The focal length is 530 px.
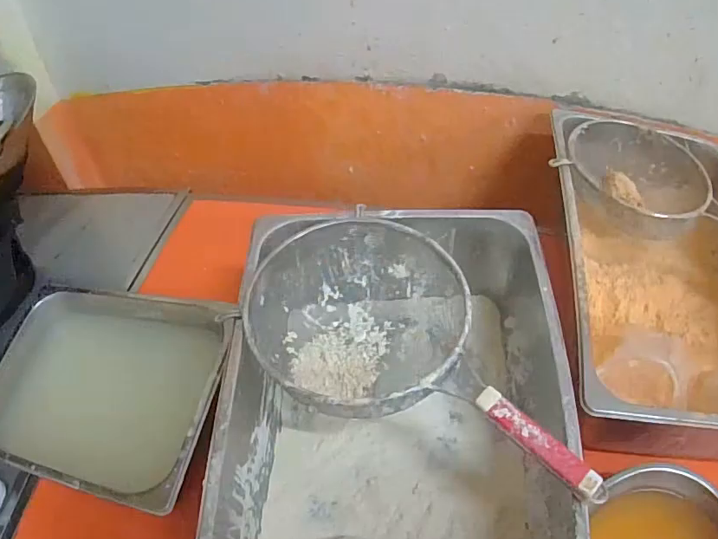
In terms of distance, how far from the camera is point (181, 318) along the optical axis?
605mm

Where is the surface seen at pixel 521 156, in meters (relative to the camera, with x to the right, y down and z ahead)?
(0.303, -0.211, 0.940)

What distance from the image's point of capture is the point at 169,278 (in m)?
0.79

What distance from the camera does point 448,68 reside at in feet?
2.73

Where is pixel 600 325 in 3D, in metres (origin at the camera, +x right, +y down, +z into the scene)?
(0.337, 0.070, 0.678)

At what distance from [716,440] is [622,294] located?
0.844 ft

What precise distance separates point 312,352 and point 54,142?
0.93 meters

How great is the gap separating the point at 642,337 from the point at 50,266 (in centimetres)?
94.5

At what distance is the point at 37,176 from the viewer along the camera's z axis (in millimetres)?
1027

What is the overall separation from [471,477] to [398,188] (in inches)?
25.04

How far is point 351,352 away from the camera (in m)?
0.58

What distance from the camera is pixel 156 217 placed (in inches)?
36.34

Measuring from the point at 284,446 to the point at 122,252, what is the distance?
1.611 feet

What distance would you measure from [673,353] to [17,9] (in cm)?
124.9

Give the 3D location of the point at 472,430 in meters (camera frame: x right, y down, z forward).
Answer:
(0.136, 0.184, 0.592)

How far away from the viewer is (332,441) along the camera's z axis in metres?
0.59

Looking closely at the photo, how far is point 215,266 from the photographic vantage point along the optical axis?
807mm

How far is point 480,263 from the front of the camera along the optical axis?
2.195 ft
